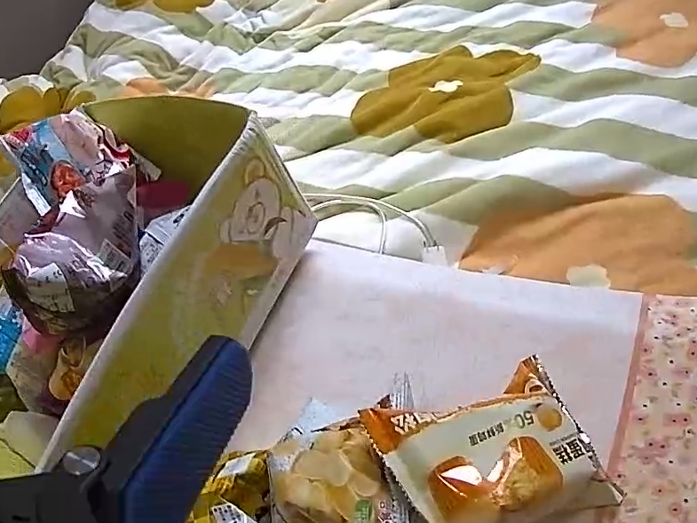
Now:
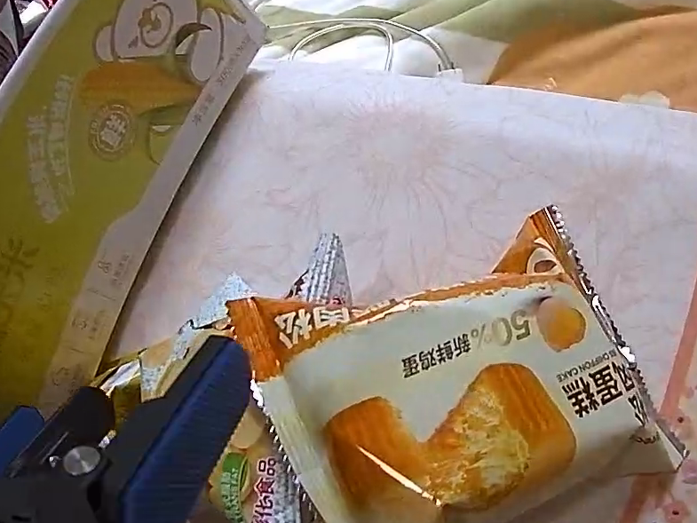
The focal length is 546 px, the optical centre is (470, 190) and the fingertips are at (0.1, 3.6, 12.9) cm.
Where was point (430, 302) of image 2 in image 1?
[478, 407]
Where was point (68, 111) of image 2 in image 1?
[199, 277]
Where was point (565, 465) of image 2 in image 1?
[557, 489]
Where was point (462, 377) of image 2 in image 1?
[501, 444]
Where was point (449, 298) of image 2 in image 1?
[488, 405]
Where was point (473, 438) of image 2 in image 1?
[511, 473]
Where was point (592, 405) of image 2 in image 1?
[569, 459]
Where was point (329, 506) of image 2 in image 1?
[433, 517]
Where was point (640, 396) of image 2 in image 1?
[594, 458]
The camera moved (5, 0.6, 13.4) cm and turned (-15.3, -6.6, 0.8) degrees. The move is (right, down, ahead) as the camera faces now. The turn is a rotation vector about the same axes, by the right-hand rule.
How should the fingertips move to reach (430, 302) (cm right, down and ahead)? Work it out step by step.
Match in image 1: (478, 407)
Lens distortion: small
With the camera's turn undone = (478, 407) rotated by (15.3, 6.6, -0.8) degrees = (541, 251)
Parallax in x = 541 − 430 = 111 px
Pixels from centre = 541 − 470 = 71 px
Depth = (focal length × move right − pixels from centre × move ahead) / parallax = (546 × 5 − 71 × 13.4) / 111 = (2730 − 951.4) / 111 = 1778.6 / 111 = 16.0 cm
Right of the camera = (x − centre x) × depth / focal length = (430 − 470) × 16.0 / 546 = -1.2 cm
Down from the camera = (y − centre y) × depth / focal length = (302 − 190) × 16.0 / 546 = 3.3 cm
From the fingertips = (right, down, depth) − fingertips = (-1.2, 3.3, 16.0) − (0.1, 3.6, 12.9) = (-1.3, -0.3, 3.1) cm
Between the fingers? no
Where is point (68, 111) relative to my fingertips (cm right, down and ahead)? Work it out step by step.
Match in image 1: (199, 277)
Lens distortion: too large to triangulate
Estimated depth ≈ 19.4 cm
Right of the camera ≈ -18.0 cm
Down from the camera ≈ -3.5 cm
From the fingertips = (right, down, depth) − fingertips = (-18.0, -3.5, 19.4) − (0.1, 3.6, 12.9) = (-18.1, -7.1, 6.5) cm
Between the fingers? no
